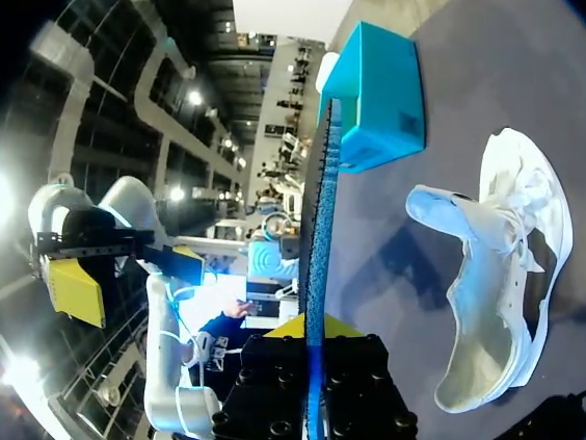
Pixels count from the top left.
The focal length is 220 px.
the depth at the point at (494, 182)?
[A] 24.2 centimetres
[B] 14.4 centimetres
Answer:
[B] 14.4 centimetres
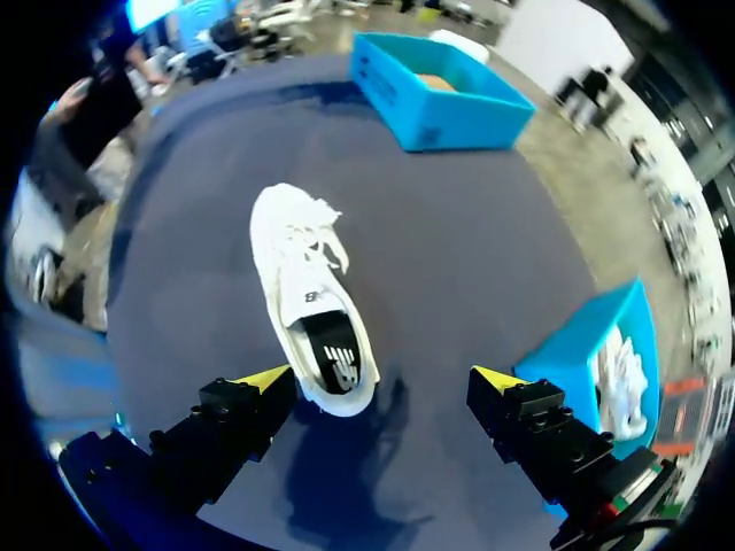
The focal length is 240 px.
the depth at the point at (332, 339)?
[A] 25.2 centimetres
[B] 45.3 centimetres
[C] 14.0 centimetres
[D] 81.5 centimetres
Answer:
[A] 25.2 centimetres
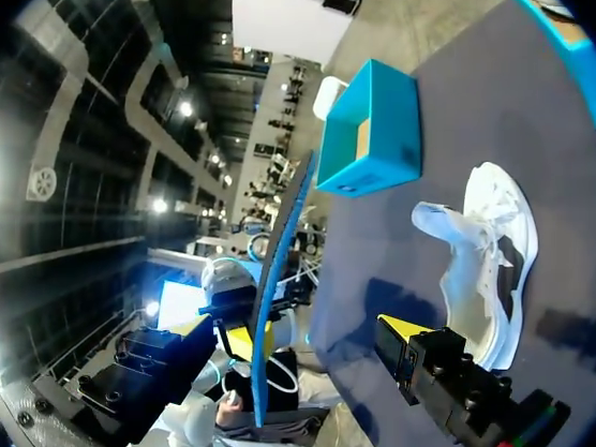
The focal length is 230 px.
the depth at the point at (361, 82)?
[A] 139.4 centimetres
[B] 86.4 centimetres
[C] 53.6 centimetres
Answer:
[C] 53.6 centimetres
